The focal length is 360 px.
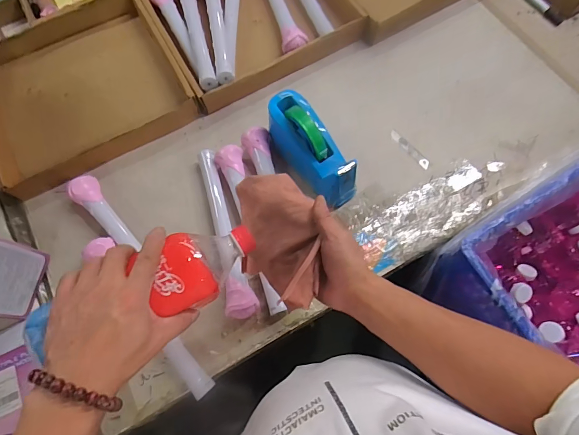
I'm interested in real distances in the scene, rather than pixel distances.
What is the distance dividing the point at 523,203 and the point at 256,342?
44.8 cm

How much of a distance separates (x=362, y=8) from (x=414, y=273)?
1.814ft

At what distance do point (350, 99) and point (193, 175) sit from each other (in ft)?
1.133

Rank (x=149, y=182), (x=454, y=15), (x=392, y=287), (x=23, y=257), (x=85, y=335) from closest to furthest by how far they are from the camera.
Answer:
(x=85, y=335), (x=392, y=287), (x=23, y=257), (x=149, y=182), (x=454, y=15)

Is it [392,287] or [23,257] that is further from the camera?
[23,257]

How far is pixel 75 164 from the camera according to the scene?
650mm

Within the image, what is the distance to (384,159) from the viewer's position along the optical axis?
0.678 m

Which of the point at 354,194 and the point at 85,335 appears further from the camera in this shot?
the point at 354,194

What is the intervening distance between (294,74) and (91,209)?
46.4 cm

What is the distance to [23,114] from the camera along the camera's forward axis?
0.711 meters

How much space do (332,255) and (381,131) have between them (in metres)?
0.418

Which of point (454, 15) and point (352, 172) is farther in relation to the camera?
point (454, 15)

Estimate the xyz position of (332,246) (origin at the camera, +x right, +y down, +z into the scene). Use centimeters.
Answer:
(4.5, 3.0, 36.7)

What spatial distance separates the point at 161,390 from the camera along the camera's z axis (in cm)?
55.7

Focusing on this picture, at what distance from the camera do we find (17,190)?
63.0 centimetres

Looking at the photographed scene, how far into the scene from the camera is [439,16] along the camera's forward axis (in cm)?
76.5

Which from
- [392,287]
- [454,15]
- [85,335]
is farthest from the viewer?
[454,15]

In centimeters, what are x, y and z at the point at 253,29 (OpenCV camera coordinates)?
(-8.2, -42.4, 80.6)

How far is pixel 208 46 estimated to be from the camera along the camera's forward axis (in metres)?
0.722

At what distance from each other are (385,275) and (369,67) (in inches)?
16.73

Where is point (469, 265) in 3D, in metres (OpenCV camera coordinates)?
(0.267, 0.072, 0.530)

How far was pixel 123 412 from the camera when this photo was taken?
53.6 cm

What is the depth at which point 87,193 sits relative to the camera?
24.63 inches
